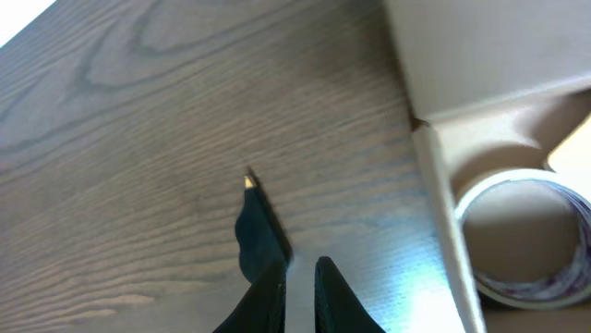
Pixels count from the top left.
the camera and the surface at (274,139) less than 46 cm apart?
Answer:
yes
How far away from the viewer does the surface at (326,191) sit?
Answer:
25.4 cm
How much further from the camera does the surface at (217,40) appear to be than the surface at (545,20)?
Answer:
14.9 cm
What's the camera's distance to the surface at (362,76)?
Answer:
23.9 cm
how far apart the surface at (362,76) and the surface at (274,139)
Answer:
9.0 cm
